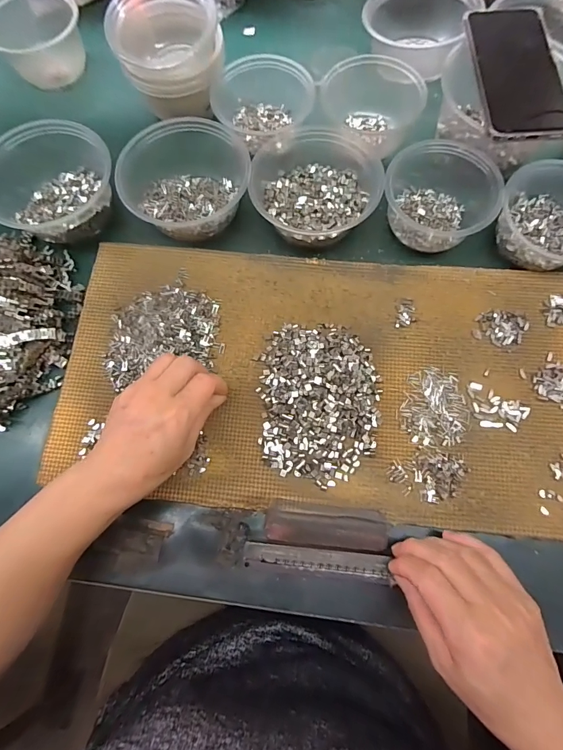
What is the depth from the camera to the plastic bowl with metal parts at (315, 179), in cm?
41.9
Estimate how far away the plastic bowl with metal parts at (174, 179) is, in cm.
41.6
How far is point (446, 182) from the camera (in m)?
0.383
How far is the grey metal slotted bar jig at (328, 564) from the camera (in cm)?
31.2
